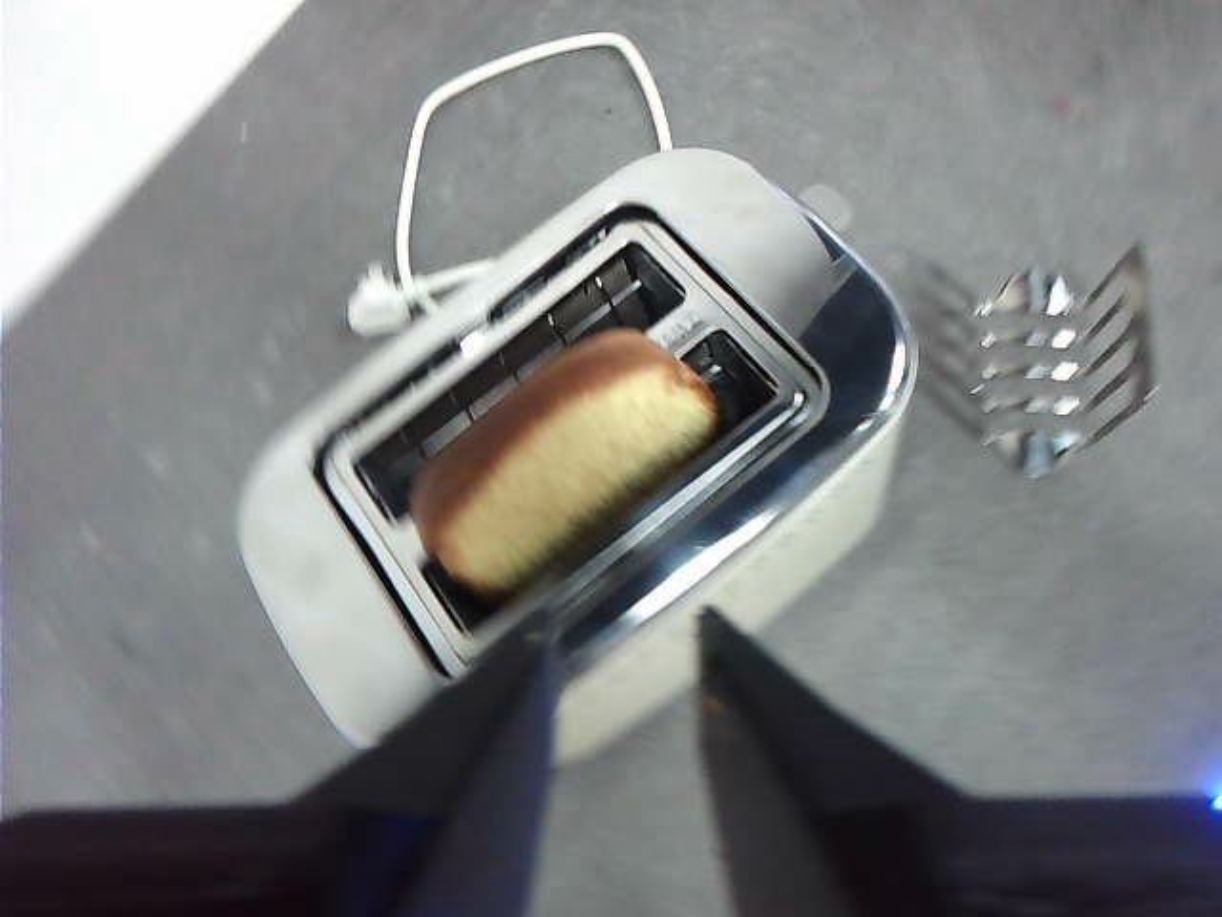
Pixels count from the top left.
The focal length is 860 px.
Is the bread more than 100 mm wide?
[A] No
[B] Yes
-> A
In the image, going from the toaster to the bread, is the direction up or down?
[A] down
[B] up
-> A
